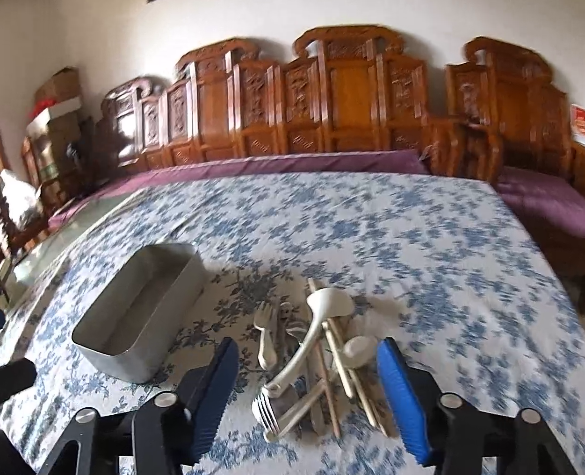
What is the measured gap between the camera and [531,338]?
23.6cm

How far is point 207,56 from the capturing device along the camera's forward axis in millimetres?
1300

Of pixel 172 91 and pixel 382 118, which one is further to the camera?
pixel 172 91

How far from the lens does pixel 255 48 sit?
4.062 feet

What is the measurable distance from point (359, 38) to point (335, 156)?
0.618 m

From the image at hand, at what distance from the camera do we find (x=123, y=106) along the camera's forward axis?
5.091 ft

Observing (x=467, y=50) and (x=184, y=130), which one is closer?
(x=467, y=50)

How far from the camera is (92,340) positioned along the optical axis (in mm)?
299

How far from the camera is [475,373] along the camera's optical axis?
22.3 cm

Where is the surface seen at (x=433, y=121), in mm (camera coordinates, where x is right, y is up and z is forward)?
(501, 440, 900)

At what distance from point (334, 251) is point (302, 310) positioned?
12.8 centimetres

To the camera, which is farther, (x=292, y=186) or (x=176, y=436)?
(x=292, y=186)

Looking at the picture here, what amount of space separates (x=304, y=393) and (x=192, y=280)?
21.4cm

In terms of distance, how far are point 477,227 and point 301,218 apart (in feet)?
1.083

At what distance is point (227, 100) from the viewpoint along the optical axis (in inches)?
54.09

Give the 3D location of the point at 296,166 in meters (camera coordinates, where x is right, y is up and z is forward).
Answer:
(0.014, 0.296, 1.174)

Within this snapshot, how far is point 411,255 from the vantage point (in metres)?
0.401
